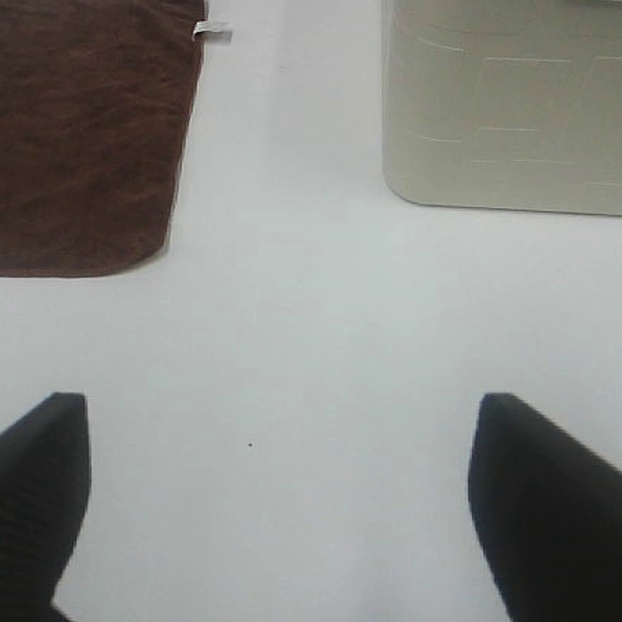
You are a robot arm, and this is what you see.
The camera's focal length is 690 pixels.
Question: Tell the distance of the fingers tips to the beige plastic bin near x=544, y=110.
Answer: 290 millimeters

